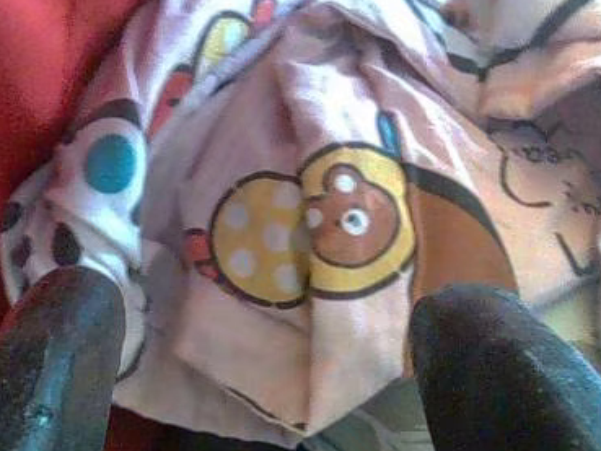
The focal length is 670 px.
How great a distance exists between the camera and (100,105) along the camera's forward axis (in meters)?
0.323

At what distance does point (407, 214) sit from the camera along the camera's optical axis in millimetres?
333

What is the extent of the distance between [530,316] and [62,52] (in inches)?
10.48

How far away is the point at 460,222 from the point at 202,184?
13.5 centimetres

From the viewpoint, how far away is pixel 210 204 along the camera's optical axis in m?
0.352

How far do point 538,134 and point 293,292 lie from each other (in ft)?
0.551

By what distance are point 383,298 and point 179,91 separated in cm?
15.3

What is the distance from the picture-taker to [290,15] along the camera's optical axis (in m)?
0.395

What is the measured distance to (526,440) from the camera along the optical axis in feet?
0.234

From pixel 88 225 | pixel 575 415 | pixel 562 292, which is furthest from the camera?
pixel 562 292

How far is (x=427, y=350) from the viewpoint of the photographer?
3.93 inches

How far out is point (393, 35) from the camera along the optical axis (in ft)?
1.222

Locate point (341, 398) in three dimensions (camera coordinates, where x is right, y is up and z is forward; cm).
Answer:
(1.9, -8.7, 33.0)

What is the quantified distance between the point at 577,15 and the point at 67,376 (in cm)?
38.3

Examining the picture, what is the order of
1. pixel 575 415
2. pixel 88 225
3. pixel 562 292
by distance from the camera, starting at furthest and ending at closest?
pixel 562 292, pixel 88 225, pixel 575 415

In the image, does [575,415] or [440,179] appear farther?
[440,179]

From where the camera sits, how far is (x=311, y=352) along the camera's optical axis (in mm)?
325

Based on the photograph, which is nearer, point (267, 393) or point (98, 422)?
point (98, 422)

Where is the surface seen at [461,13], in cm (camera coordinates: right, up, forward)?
(9.4, 12.6, 41.7)

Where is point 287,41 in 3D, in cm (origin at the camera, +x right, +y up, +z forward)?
(-0.9, 10.3, 38.0)

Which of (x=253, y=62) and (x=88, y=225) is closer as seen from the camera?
(x=88, y=225)

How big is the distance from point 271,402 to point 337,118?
0.498 ft

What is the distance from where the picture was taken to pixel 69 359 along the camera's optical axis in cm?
7.1
